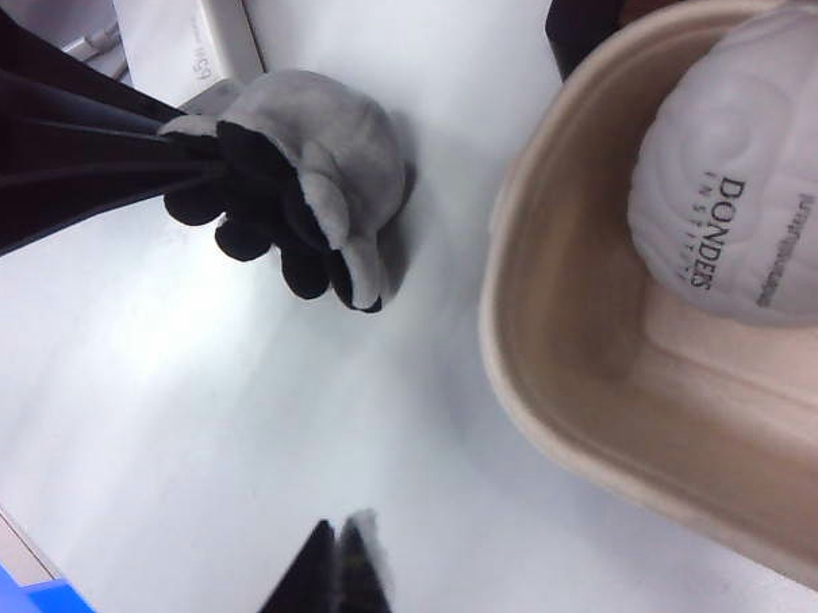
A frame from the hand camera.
### If you stood in front of the camera facing into its lens, which hand would be on the side of the charger: left or right?
right

### In the camera image, with column numbers increasing rightward, does the charger have a larger or smaller column number than the gripper?
smaller

